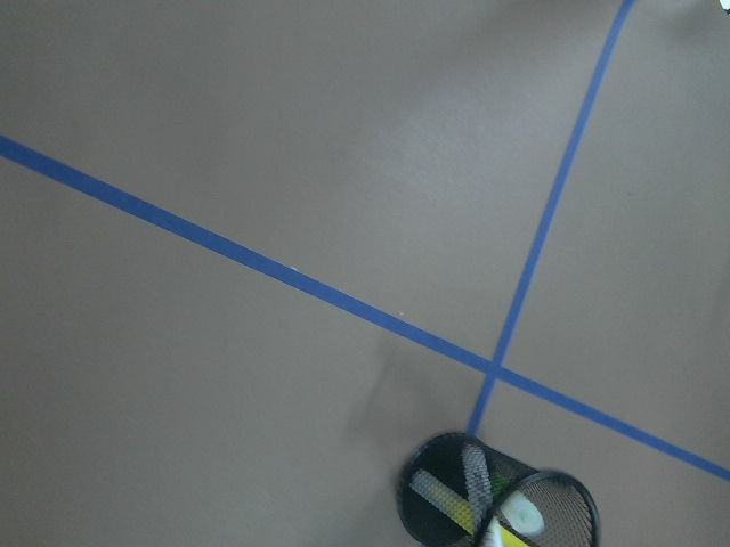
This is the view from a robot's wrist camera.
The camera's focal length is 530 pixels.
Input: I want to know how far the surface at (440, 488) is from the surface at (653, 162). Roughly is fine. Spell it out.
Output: Thirty-three centimetres
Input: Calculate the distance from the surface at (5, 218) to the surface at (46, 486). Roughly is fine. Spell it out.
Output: Fourteen centimetres
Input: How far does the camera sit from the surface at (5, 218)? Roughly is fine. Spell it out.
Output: Twenty-seven centimetres
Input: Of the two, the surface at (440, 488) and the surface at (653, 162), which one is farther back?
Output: The surface at (653, 162)
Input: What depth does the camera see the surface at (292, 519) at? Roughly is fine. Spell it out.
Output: Thirty-three centimetres
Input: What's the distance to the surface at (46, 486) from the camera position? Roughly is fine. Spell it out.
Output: Twenty-eight centimetres
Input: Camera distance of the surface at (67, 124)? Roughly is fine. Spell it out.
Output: Twenty-eight centimetres
